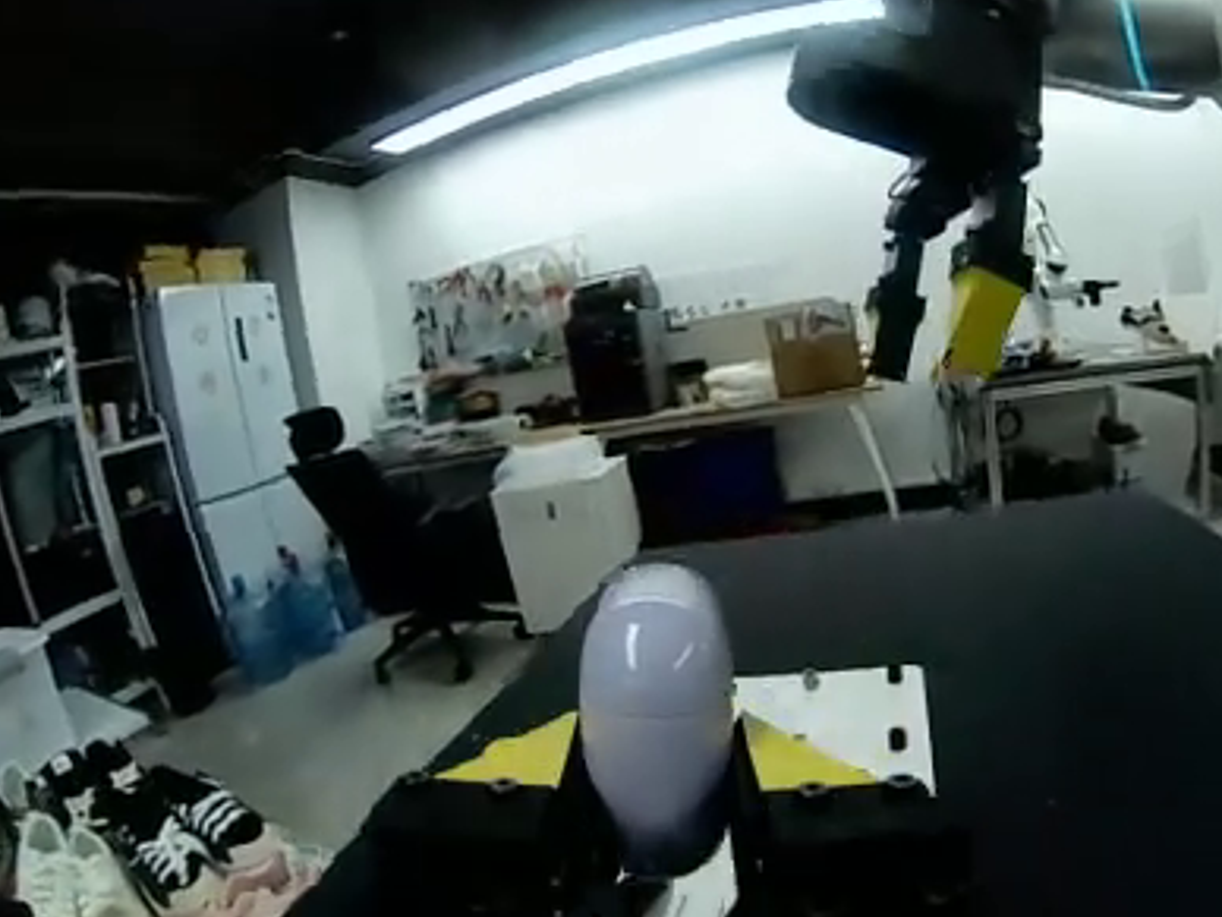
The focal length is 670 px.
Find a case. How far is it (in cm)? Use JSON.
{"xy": [656, 691], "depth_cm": 8.6}
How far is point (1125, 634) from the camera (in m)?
0.406
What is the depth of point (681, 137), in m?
3.063
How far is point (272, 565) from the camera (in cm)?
289.4
